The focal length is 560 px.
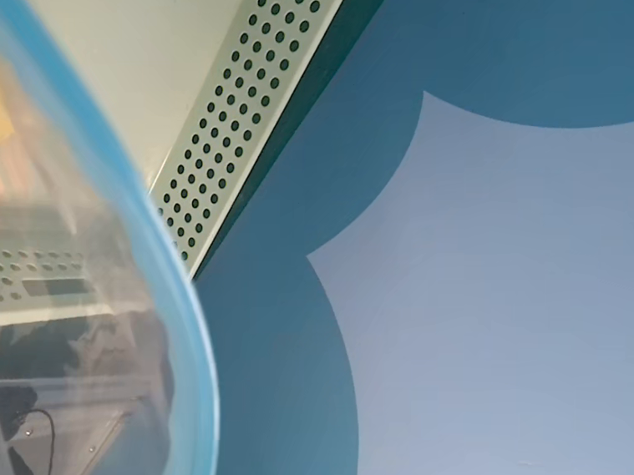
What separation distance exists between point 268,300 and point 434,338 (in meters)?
0.182

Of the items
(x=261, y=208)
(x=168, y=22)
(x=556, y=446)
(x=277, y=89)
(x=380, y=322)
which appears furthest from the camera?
(x=261, y=208)

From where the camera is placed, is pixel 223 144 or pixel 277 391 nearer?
pixel 223 144

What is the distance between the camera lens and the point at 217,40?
1.468ft

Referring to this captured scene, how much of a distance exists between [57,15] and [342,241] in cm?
37.9

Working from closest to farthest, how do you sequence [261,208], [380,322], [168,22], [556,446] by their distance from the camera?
1. [168,22]
2. [556,446]
3. [380,322]
4. [261,208]

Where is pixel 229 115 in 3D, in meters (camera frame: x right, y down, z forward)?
(-0.074, -0.090, 0.451)

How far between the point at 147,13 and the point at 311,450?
0.459 meters

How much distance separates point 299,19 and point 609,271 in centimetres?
34.2

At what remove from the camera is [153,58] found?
0.410 m

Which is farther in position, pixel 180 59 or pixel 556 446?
pixel 556 446

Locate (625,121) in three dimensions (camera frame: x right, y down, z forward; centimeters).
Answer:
(25.3, -9.1, 56.2)

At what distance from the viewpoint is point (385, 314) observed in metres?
0.616

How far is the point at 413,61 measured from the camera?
62.1cm

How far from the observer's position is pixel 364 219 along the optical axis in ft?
2.062

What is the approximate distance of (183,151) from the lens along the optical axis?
47.2cm

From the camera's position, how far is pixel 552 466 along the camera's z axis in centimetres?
56.1

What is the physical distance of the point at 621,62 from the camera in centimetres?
56.6

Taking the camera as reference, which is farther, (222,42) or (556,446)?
(556,446)

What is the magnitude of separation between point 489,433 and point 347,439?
13.8 centimetres

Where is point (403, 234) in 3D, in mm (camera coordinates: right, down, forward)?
(81, 0, 616)

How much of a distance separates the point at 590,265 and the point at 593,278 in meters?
0.011

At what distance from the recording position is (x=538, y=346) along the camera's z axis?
571 mm
